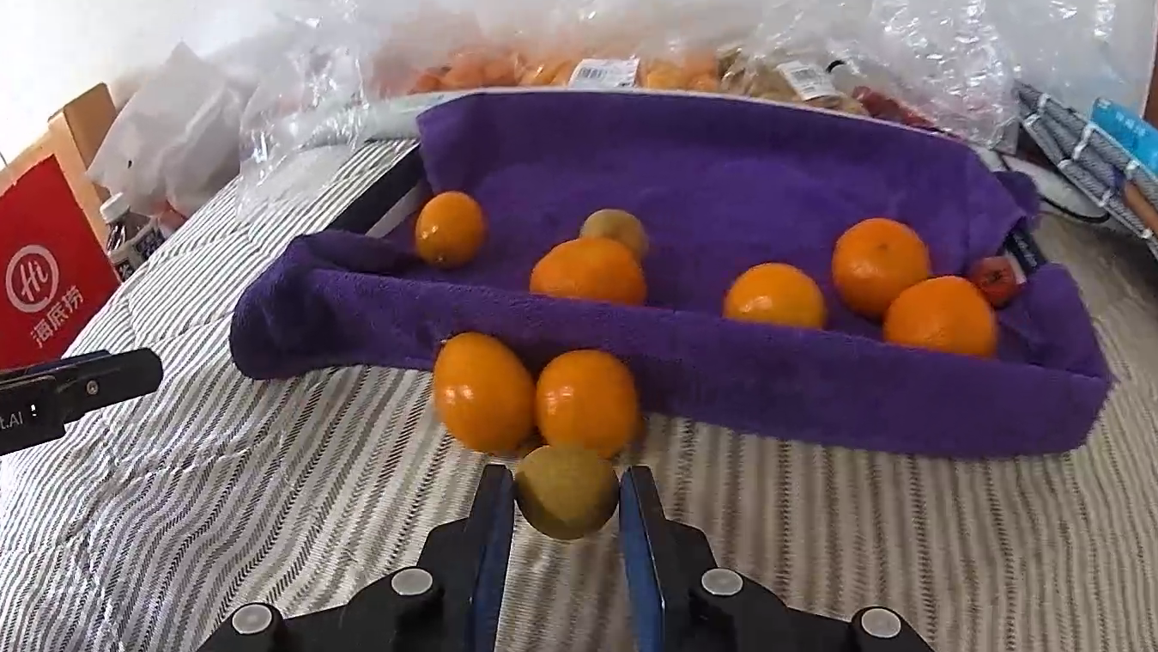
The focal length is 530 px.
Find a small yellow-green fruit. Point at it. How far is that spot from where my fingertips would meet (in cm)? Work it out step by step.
Where the fingertips would meet: at (570, 492), depth ~ 12.9 cm
Small yellow-green fruit: at (567, 484), depth ~ 11.8 cm
Forward = object depth - fingertip depth = 11.8 - 12.9 = -1.1 cm
Right of the fingertips ~ -0.1 cm
Down from the fingertips ~ -0.5 cm
Distance = sqrt(forward**2 + right**2 + down**2) = sqrt((-1.1)**2 + (-0.1)**2 + (-0.5)**2) = 1.2 cm
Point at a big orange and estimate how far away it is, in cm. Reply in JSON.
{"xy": [878, 256], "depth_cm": 17.3}
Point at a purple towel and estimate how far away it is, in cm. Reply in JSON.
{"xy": [730, 186], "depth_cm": 26.6}
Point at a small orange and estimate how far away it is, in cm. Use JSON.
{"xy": [944, 314], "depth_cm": 14.0}
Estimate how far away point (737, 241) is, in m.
0.231
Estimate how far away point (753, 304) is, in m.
0.166
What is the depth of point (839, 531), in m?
0.135
